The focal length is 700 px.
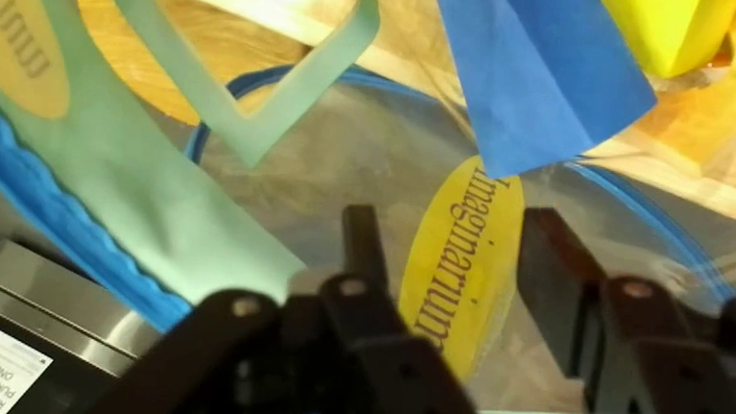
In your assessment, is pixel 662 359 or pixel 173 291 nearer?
pixel 662 359

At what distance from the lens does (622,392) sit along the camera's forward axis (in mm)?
111

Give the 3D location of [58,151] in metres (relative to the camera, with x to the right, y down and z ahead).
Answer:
(-0.080, -0.014, 0.177)

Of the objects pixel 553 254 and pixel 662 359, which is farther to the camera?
pixel 553 254

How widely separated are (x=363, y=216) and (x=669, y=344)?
0.071 meters

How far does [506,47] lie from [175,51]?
119 millimetres

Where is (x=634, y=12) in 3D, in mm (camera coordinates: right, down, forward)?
(101, -74, 271)

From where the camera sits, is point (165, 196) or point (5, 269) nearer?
point (165, 196)

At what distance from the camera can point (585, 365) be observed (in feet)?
0.455

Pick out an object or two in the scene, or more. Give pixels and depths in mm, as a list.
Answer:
- long angular blue block (527,26): 246 mm

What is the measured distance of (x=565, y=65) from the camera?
24.8cm

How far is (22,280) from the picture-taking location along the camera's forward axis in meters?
2.142

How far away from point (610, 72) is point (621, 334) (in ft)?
0.510

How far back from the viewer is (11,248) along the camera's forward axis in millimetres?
2217

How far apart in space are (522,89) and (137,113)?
0.140 meters

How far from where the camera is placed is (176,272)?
0.636 feet

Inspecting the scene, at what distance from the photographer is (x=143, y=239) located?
0.191m

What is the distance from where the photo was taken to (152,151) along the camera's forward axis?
0.649ft
